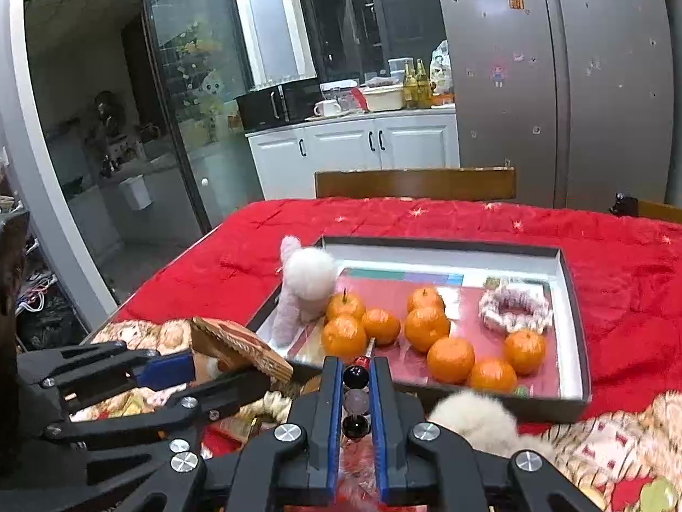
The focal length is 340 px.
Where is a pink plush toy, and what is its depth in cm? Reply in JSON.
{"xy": [309, 271], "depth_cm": 32.3}
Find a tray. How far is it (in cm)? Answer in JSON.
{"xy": [382, 269], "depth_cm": 42.0}
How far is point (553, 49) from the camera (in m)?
0.788
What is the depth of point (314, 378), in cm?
25.1
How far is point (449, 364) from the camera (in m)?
0.247
